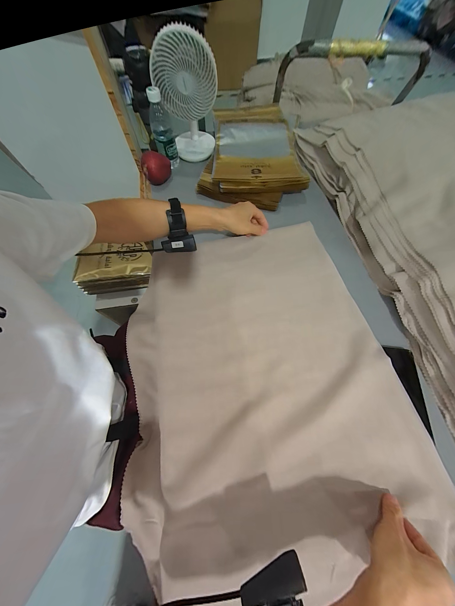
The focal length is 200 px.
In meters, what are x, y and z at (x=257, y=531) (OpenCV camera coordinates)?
(0.044, 0.342, 0.293)

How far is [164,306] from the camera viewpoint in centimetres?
43.8

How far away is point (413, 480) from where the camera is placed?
12.27 inches

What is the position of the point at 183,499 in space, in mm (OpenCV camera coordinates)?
(-67, 299, 298)

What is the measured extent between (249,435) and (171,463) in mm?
138

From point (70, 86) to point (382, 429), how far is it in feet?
3.364

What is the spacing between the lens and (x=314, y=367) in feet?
1.261

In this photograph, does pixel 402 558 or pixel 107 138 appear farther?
pixel 107 138

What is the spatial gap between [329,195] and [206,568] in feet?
2.599

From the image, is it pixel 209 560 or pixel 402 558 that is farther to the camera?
pixel 209 560

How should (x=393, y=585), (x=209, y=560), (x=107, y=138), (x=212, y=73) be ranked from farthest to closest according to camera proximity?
1. (x=107, y=138)
2. (x=212, y=73)
3. (x=209, y=560)
4. (x=393, y=585)

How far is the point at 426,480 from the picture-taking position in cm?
30.9

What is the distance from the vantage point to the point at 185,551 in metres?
0.282

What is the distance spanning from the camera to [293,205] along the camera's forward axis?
22.38 inches

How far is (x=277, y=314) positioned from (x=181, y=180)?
0.507m

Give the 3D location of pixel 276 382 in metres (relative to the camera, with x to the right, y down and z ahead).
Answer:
(0.094, 0.153, 0.378)

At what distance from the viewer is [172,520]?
0.963ft

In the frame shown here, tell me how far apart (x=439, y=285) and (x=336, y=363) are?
0.763 feet

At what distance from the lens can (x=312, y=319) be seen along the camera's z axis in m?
0.423

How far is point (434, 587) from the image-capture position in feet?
0.695

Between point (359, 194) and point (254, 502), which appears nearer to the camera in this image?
point (254, 502)

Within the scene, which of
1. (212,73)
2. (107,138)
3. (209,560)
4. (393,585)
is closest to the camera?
(393,585)

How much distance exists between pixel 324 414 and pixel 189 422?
238 mm
